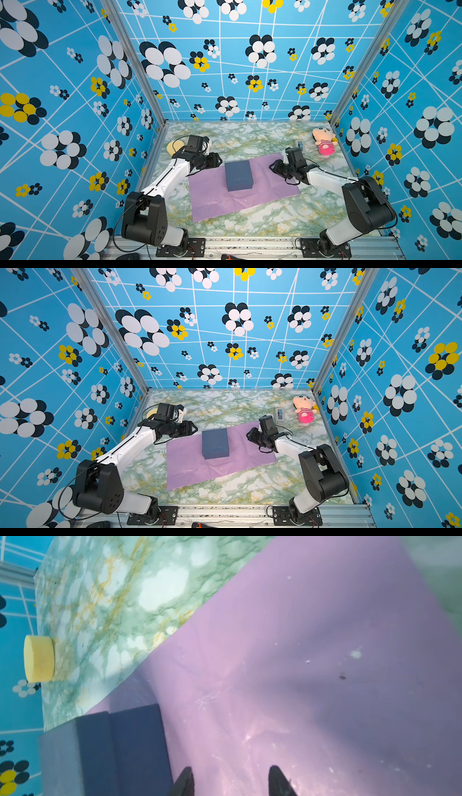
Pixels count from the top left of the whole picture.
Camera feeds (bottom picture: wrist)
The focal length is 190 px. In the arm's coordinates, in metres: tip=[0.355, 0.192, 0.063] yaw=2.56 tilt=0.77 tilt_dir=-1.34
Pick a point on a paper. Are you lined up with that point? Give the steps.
Paper: at (326, 678)
Where the gripper would land if lowered straight down: (268, 745)
Error right in the picture: about 0.037 m
Error up in the picture: about 0.044 m
Picture right, in the arm's axes = (cos(yaw), sin(yaw)) = (cos(2.56), sin(2.56)) = (-0.836, 0.549)
Picture up, in the arm's axes = (-sin(yaw), cos(yaw)) = (-0.549, -0.836)
Move = error right * picture right + error up * picture up = 0.037 * (-0.836, 0.549) + 0.044 * (-0.549, -0.836) = (-0.055, -0.016) m
Target = tip + move = (0.355, 0.192) + (-0.055, -0.016) = (0.300, 0.176) m
Distance to move = sqrt((-0.055)^2 + (-0.016)^2) = 0.057 m
Lined up (within 0.02 m)? 0.057 >= 0.02, so no
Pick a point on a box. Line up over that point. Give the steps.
Box: at (106, 768)
Where the gripper would land if lowered straight down: (268, 745)
Error right in the picture: about -0.111 m
Error up in the picture: about -0.022 m
Picture right, in the arm's axes = (cos(yaw), sin(yaw)) = (cos(2.56), sin(2.56)) = (-0.836, 0.549)
Picture up, in the arm's axes = (-sin(yaw), cos(yaw)) = (-0.549, -0.836)
Move = error right * picture right + error up * picture up = -0.111 * (-0.836, 0.549) + (-0.022) * (-0.549, -0.836) = (0.105, -0.043) m
Target = tip + move = (0.355, 0.192) + (0.105, -0.043) = (0.460, 0.149) m
Distance to move = sqrt(0.105^2 + (-0.043)^2) = 0.113 m
Lined up before moving (within 0.02 m)? 0.113 >= 0.02, so no
